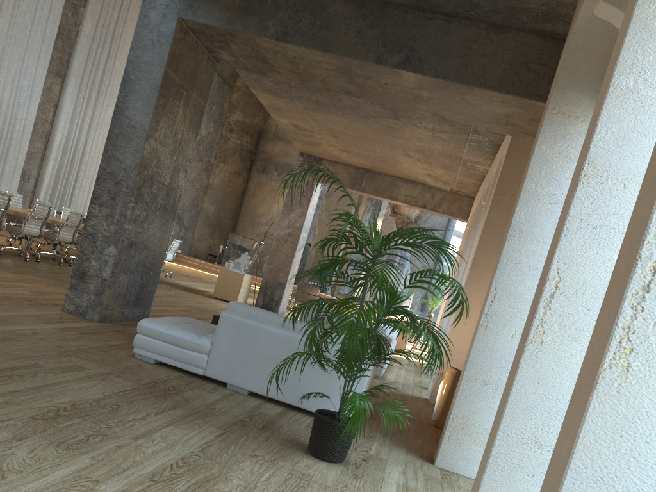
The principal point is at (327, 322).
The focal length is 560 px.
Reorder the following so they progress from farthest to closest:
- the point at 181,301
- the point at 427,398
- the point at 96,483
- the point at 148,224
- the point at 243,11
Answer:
the point at 181,301 → the point at 427,398 → the point at 148,224 → the point at 243,11 → the point at 96,483

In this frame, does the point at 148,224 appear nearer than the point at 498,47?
No

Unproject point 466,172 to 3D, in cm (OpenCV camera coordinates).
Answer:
(264, -287, 1075)

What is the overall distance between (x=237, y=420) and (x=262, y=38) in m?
3.92

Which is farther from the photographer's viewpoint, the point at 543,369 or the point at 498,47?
the point at 498,47

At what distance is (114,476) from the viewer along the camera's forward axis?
255 centimetres

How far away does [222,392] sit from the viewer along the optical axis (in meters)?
4.62

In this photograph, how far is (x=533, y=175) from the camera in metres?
4.13

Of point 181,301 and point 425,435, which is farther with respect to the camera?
point 181,301

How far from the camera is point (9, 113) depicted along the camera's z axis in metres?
14.7

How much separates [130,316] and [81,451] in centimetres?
414

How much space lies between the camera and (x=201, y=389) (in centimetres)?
452

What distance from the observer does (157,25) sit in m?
5.80

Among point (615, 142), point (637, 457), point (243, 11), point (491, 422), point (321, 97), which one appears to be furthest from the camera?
point (321, 97)

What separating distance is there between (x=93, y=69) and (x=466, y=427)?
17.6m

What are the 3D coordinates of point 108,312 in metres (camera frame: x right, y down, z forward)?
(-2.39, -0.10, 6.14)

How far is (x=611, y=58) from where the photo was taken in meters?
2.35

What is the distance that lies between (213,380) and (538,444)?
3203 mm

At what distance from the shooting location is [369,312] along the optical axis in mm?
3278

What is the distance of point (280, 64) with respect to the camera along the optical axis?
20.4 feet

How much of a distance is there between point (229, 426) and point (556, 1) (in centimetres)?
428

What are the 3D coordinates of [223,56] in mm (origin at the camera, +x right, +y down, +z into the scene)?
(-1201, -3070, 6496)

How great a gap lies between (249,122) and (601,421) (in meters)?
29.3
